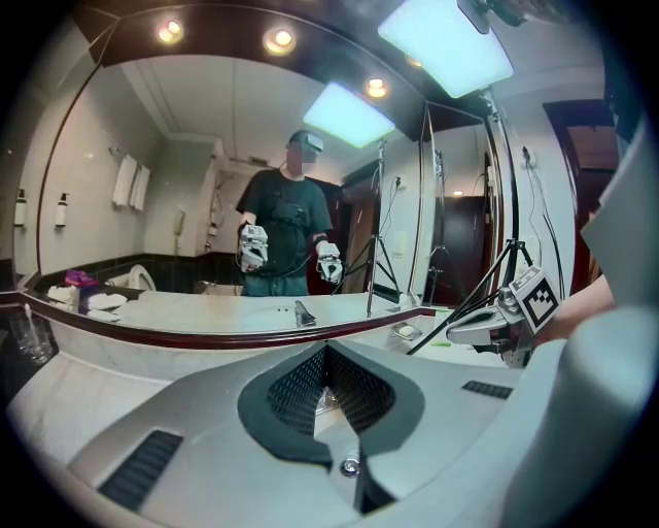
As far as I can tell, the spot at <204, 347> is twenty-three centimetres from the camera.
Seen from the camera, the spot at <273, 289> lies at a depth of eighty-eight centimetres.
Comparing the spot at <392, 234> and the spot at <293, 222>, the smaller distance from the camera belongs to the spot at <293, 222>.
Checking the spot at <437, 215> against the spot at <206, 137>, the one with less depth is the spot at <437, 215>.
A straight line from the spot at <273, 289> to the spot at <401, 248> would be eighty-six centimetres long.
The range from the camera to the spot at <401, 248> is ninety-nine centimetres.
The estimated distance from the spot at <206, 137> to the spot at <392, 234> is two hundred five centimetres.
